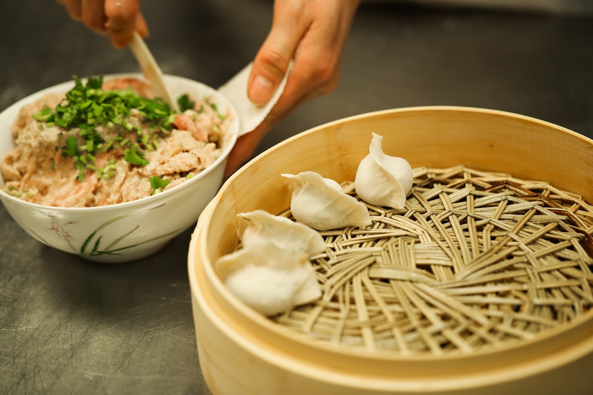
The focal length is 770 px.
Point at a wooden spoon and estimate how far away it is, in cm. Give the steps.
Position in the image: (151, 69)
Opposite edges: (134, 32), (174, 109)
Span in the image = √((174 - 134)² + (109 - 32)²) = 87 px
Real span ≈ 7.5 cm
Distance from the camera = focal length × real span / span in the image = 770 × 7.5 / 87 = 66.4 cm
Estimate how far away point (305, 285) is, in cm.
46.7
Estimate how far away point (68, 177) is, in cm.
58.7
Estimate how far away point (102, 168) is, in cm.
58.1
